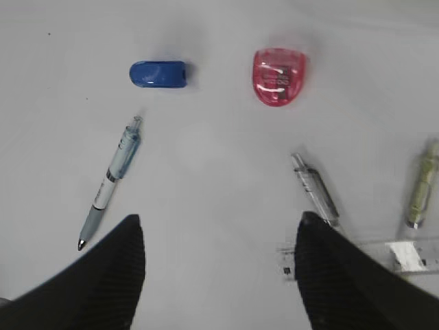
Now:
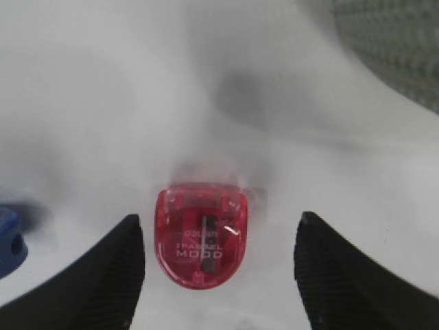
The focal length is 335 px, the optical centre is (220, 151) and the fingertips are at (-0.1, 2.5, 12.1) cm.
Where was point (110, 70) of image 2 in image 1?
out of view
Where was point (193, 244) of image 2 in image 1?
[273, 79]
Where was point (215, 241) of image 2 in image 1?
[285, 79]
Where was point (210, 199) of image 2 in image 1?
[284, 54]
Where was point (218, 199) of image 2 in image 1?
[289, 54]
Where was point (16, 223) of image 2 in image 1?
[183, 64]
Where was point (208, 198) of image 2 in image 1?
[283, 53]
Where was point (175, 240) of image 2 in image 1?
[264, 75]
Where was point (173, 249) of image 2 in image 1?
[262, 81]
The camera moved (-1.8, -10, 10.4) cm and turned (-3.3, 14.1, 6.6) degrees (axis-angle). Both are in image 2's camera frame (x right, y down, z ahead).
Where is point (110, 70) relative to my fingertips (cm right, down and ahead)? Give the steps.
In image 1: out of view, so can't triangulate
Estimated depth ~ 12.9 cm
Right of the camera = (x - centre x) * depth / focal length = (110 - 220) * 12.9 / 335 = -4.2 cm
Down from the camera = (y - centre y) * depth / focal length = (70 - 151) * 12.9 / 335 = -3.1 cm
Offset = (right, down, depth) - fingertips = (-4.2, -3.1, 12.9) - (-0.1, 2.5, 12.1) = (-4.1, -5.6, 0.8) cm
If I closed now, would that point be between the fingertips? no
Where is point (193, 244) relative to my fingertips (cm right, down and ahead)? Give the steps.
In image 1: (273, 79)
Lens distortion: small
Without the rotation = (273, 79) rotated by (3.3, -14.1, -6.6) degrees = (181, 58)
Disparity in y = 58 - 244 = -186 px
Pixels from centre = 58 - 151 = -93 px
Depth = (focal length * move down - pixels from centre * move ahead) / disparity = (335 * (-10) - (-93) * 10.4) / (-186) = (-3350 - (-967.2)) / (-186) = -2382.8 / (-186) = 12.8 cm
Right of the camera = (x - centre x) * depth / focal length = (193 - 220) * 12.8 / 335 = -1.0 cm
Down from the camera = (y - centre y) * depth / focal length = (244 - 151) * 12.8 / 335 = 3.6 cm
Offset = (right, down, depth) - fingertips = (-1.0, 3.6, 12.8) - (-0.1, 2.5, 12.1) = (-0.9, 1.1, 0.7) cm
If I closed now, would that point be between the fingertips? maybe
